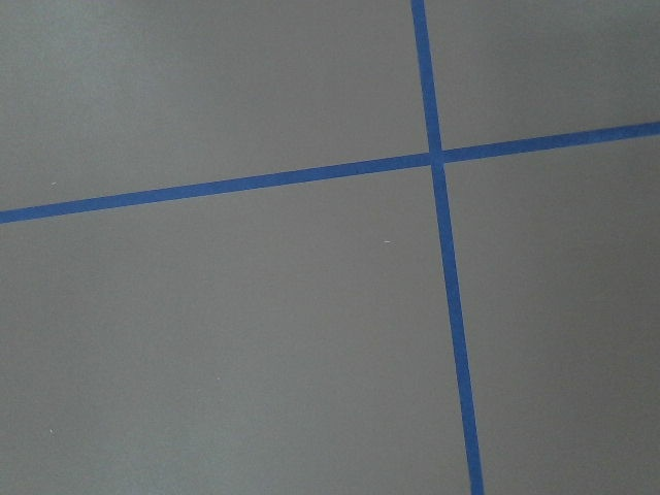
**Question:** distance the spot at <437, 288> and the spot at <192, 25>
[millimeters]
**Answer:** 291mm.

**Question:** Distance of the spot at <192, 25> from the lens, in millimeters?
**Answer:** 391mm.

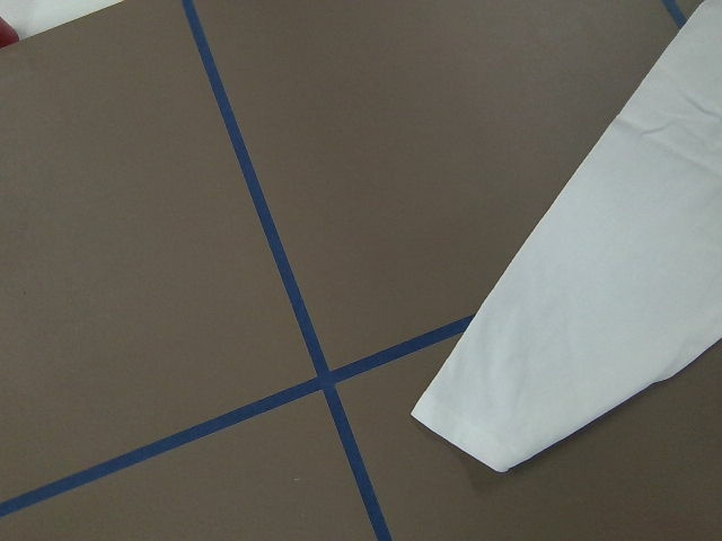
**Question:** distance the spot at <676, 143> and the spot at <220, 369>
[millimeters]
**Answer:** 416mm.

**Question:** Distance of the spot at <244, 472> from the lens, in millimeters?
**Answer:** 398mm.

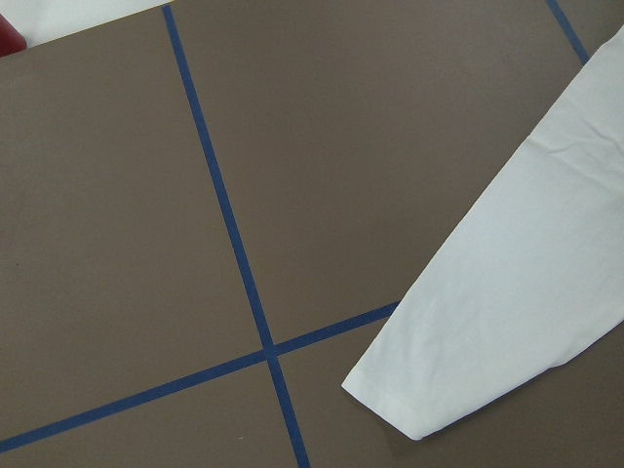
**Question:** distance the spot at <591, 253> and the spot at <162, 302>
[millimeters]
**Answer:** 405mm.

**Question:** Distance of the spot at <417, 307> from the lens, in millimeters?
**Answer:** 418mm.

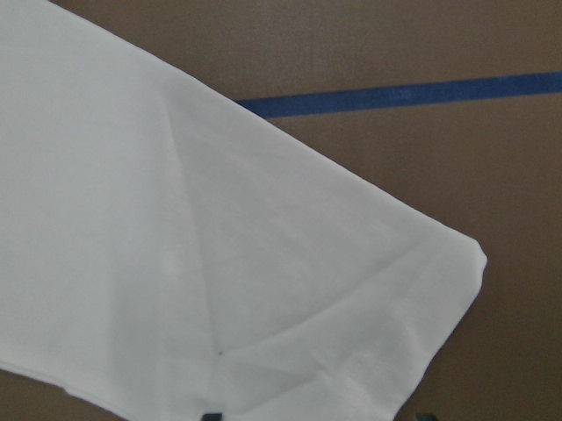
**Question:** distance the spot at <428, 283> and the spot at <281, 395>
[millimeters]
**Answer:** 75mm.

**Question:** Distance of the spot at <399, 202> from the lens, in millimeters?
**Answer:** 175mm.

